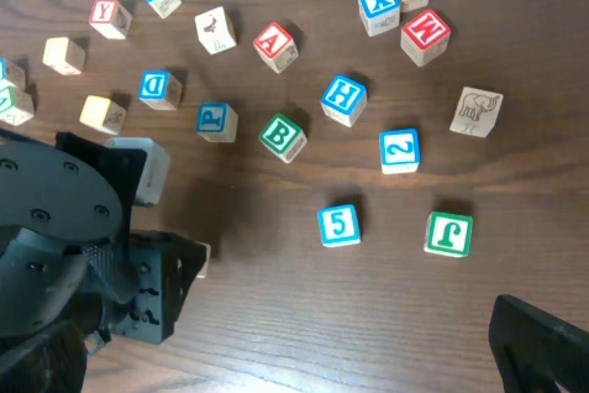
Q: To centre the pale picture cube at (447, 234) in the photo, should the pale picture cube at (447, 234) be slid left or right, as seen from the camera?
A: left
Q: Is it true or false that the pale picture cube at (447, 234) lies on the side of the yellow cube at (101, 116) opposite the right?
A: false
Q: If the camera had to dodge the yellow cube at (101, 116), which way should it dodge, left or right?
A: right
